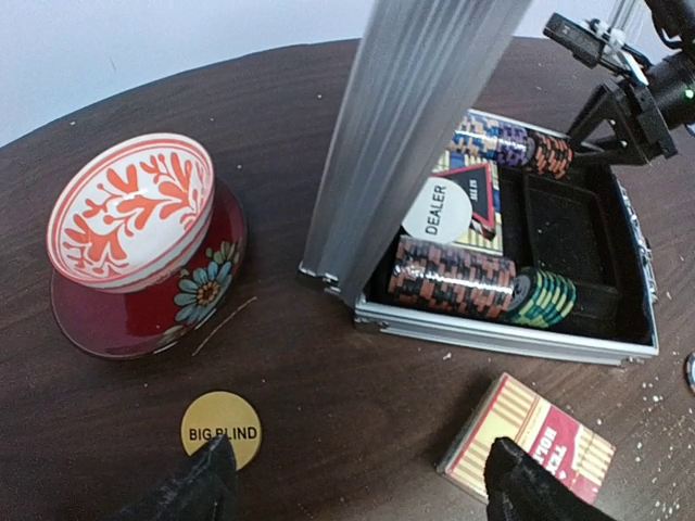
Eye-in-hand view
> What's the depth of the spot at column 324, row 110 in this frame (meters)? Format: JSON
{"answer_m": 0.329}
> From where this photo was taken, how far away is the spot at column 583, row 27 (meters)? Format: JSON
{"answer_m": 0.209}
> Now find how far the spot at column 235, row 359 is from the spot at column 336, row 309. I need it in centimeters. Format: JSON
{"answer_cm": 6.9}
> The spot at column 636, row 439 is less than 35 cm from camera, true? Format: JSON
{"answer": true}
